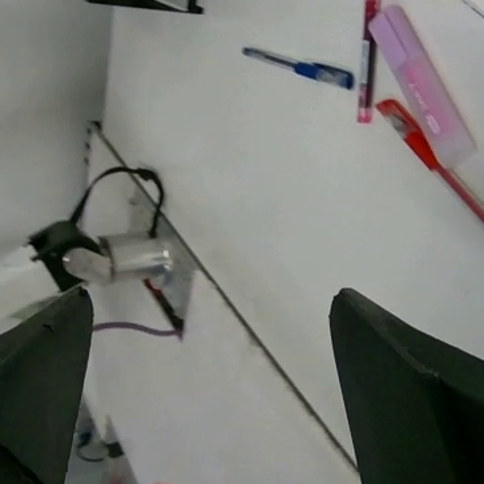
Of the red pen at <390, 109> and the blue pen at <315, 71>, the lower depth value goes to the red pen.
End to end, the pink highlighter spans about 0.113 metres.
